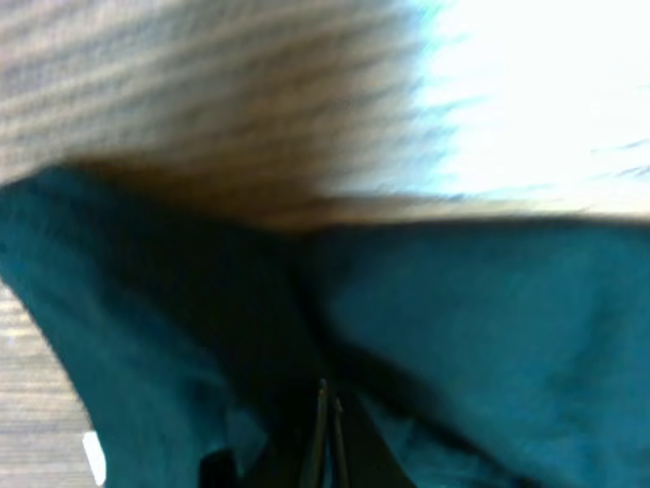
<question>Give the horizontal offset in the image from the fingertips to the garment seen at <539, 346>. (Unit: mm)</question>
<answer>right 63 mm</answer>
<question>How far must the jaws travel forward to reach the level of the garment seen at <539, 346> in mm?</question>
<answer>about 34 mm</answer>
